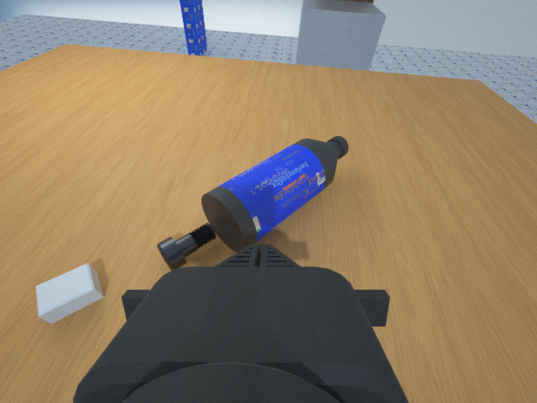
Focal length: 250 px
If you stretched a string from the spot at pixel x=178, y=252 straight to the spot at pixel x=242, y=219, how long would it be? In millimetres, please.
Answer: 68 mm
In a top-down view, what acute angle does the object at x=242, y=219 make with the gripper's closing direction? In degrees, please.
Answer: 46°
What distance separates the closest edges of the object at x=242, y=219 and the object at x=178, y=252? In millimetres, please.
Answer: 5 mm
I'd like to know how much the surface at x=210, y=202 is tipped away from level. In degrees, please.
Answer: 90°
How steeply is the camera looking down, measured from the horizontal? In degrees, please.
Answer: 46°
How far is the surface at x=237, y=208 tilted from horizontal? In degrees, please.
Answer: 27°
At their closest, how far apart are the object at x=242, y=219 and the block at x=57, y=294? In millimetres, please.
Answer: 112 mm
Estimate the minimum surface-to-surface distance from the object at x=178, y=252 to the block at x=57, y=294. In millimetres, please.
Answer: 56 mm
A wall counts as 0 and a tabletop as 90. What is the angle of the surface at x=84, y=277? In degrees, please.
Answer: 89°
